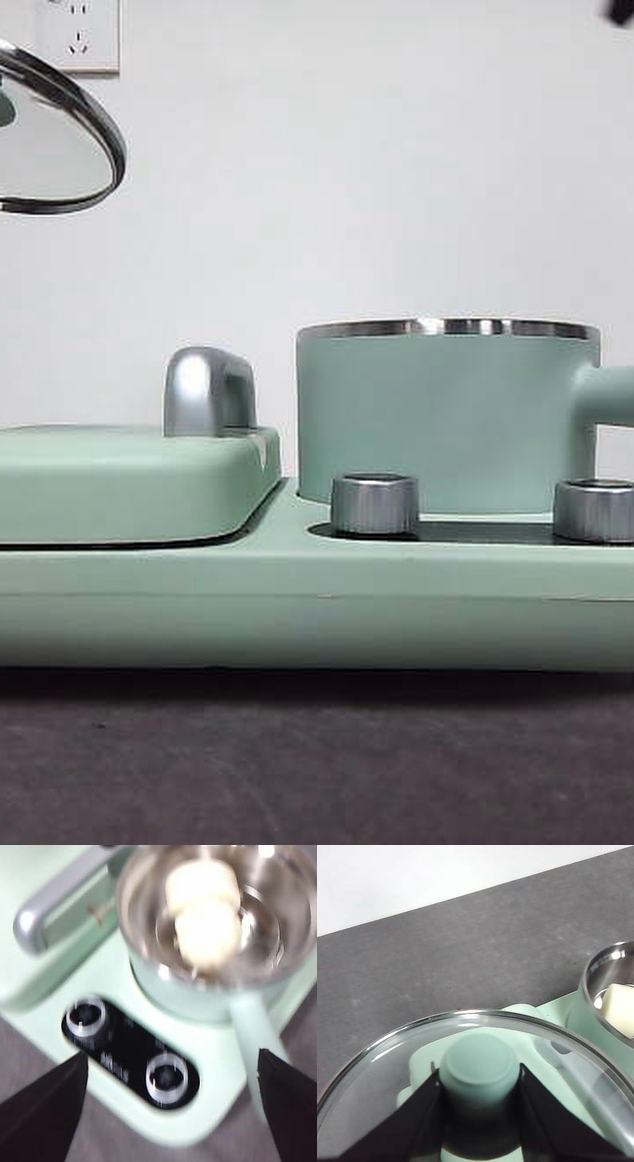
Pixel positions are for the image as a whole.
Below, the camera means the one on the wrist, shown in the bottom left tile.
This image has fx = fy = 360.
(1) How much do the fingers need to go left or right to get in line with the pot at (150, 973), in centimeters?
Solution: Left by 1.6 cm
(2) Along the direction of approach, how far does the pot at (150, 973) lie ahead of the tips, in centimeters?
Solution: Around 13.6 cm
